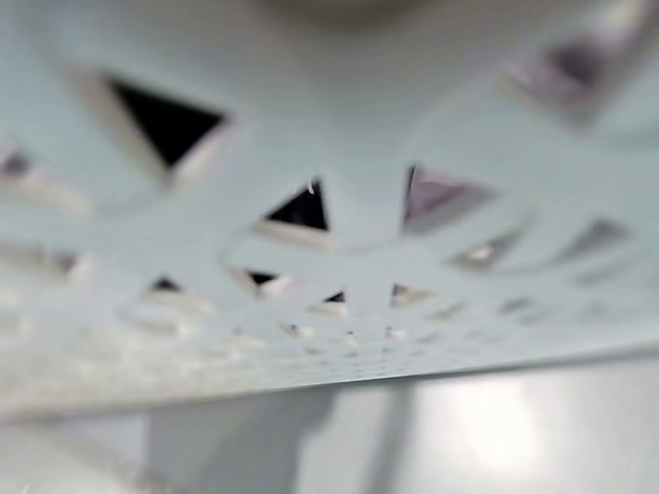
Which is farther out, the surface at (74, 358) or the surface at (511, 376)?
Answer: the surface at (511, 376)
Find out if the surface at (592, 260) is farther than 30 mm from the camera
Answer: yes
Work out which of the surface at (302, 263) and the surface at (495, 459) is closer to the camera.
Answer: the surface at (302, 263)
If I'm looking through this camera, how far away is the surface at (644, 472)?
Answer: 127 mm
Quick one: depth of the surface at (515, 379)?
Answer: 150 mm
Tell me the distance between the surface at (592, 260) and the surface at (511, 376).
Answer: 101 mm
